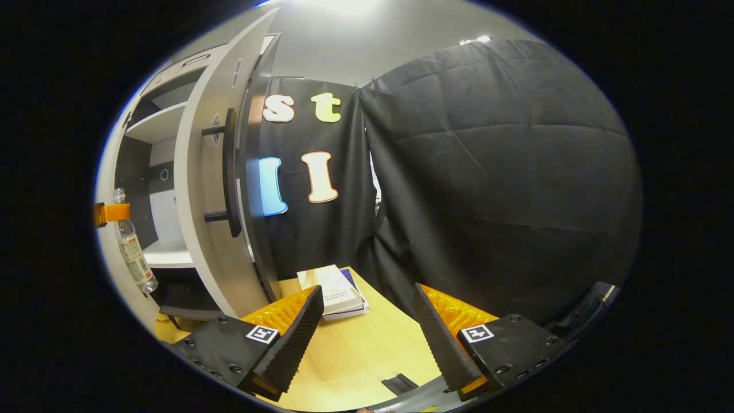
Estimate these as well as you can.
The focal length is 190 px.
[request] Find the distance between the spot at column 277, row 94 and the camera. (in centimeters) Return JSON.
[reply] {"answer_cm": 73.5}
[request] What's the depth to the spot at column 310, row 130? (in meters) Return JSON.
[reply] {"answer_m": 0.896}
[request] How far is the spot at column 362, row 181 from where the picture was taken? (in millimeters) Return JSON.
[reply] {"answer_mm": 1075}
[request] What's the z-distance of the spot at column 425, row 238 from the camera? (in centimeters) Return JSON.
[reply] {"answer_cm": 79.8}
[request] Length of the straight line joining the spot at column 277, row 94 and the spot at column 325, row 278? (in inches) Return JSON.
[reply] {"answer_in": 43.4}
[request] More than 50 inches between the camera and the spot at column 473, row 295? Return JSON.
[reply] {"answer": false}
